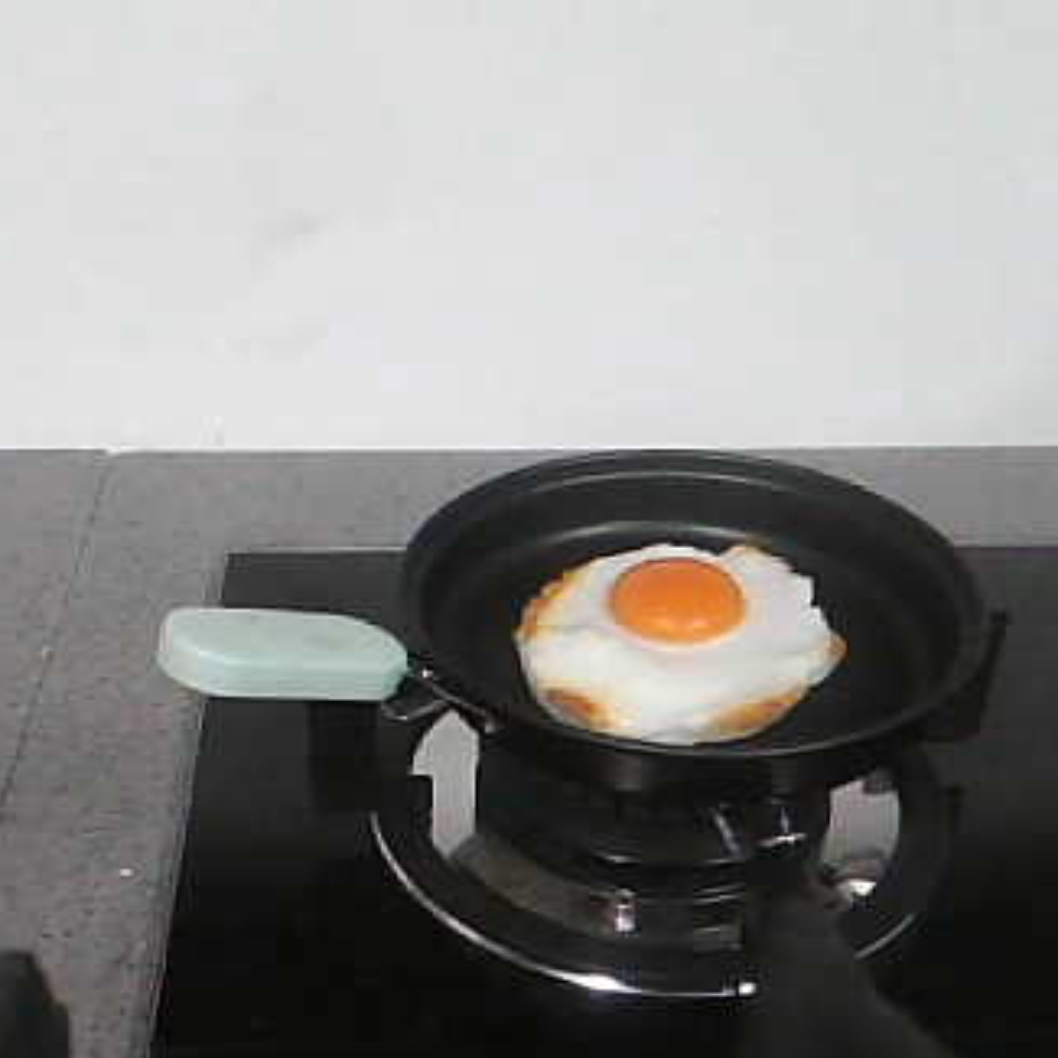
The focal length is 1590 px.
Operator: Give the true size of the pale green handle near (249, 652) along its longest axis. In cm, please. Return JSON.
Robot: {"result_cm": 6.2}
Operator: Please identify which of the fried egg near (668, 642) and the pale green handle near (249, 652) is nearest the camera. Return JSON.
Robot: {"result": "pale green handle"}
